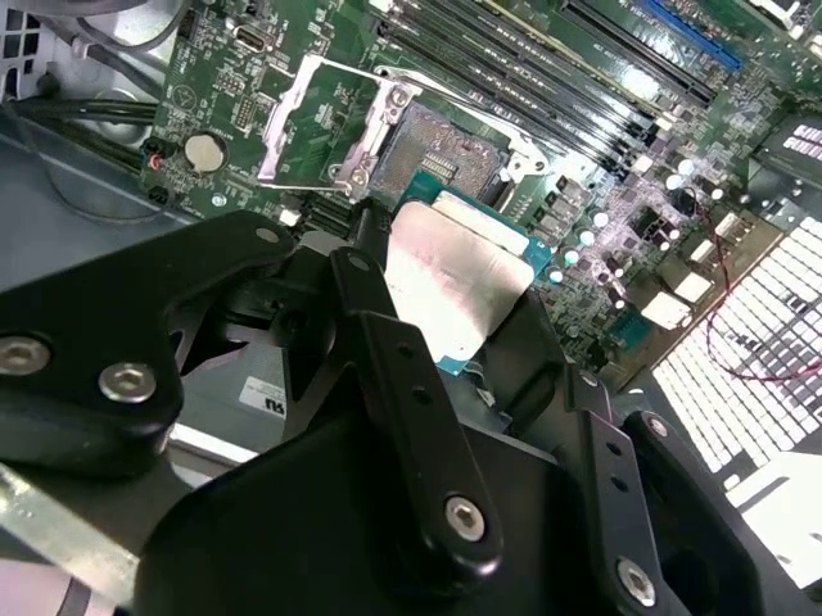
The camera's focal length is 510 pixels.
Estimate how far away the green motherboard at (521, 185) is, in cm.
28.1
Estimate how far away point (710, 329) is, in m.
0.268
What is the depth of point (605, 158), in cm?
26.7
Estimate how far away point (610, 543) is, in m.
0.072
